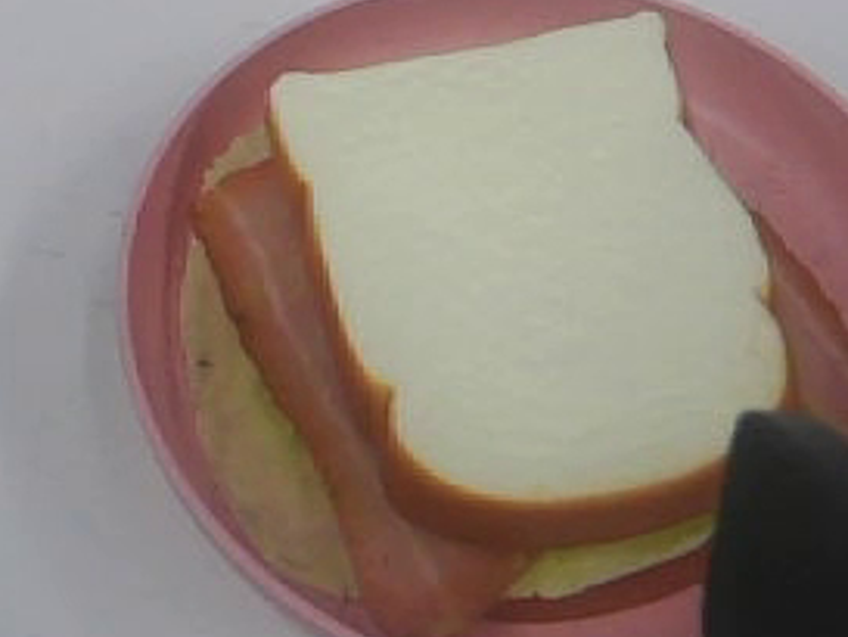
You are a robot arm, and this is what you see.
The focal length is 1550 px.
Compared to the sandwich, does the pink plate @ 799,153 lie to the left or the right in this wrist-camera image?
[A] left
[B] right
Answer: B
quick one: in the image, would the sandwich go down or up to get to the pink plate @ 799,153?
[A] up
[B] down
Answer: A
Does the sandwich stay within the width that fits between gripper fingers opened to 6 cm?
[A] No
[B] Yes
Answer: A
